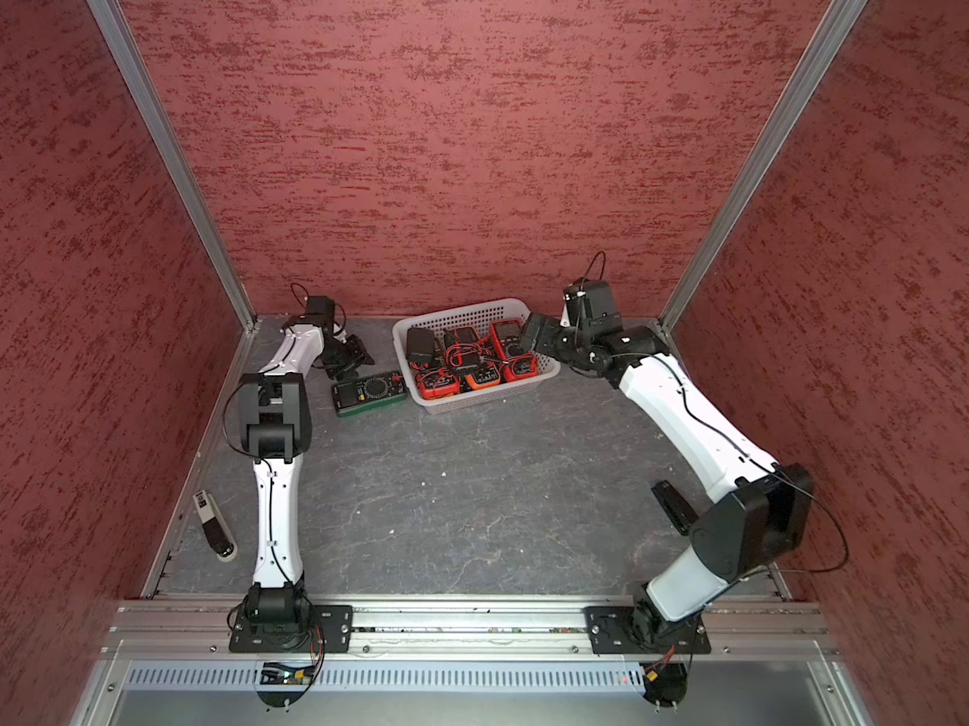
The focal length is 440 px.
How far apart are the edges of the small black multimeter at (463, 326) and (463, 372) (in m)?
0.126
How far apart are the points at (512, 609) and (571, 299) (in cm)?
56.2
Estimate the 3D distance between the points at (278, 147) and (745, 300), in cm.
105.2
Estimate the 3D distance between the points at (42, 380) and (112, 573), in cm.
36.8
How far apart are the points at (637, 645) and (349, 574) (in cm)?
51.2
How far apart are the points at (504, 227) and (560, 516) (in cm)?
65.9
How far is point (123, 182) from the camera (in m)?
0.777
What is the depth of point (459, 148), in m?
0.890
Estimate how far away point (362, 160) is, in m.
0.916
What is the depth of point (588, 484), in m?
0.932
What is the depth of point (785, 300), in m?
0.855
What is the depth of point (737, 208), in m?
0.985
